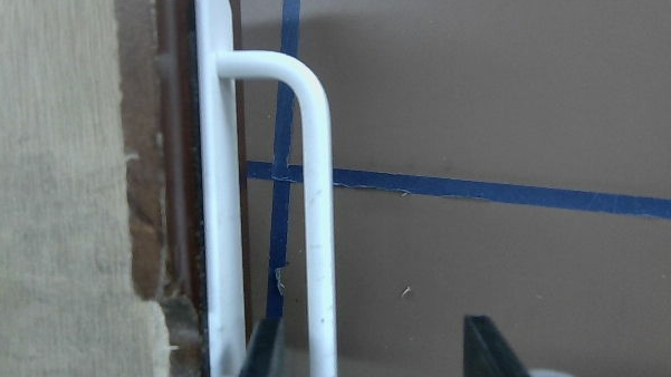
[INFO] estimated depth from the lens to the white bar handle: 14 centimeters
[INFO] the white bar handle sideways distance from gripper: 4 centimeters left
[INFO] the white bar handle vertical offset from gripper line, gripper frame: 8 centimeters up
